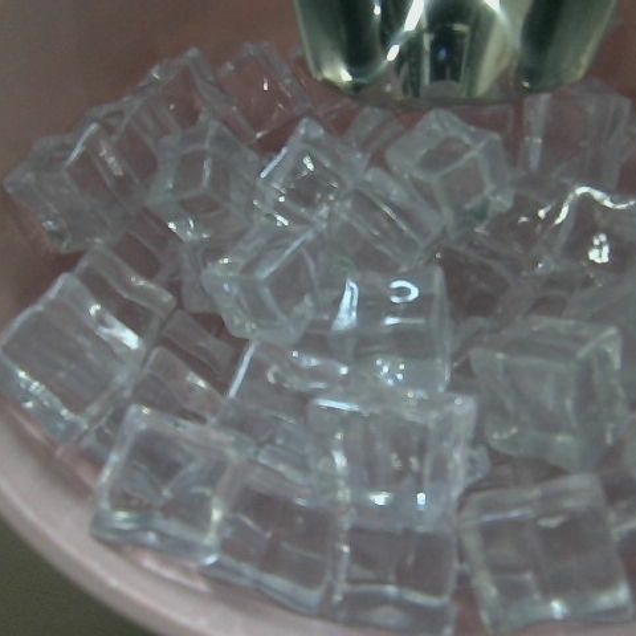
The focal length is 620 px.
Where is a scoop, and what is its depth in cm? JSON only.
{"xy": [396, 53], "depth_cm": 11.1}
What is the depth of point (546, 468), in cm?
13.4
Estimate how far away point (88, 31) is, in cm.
17.7
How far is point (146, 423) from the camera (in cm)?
13.1
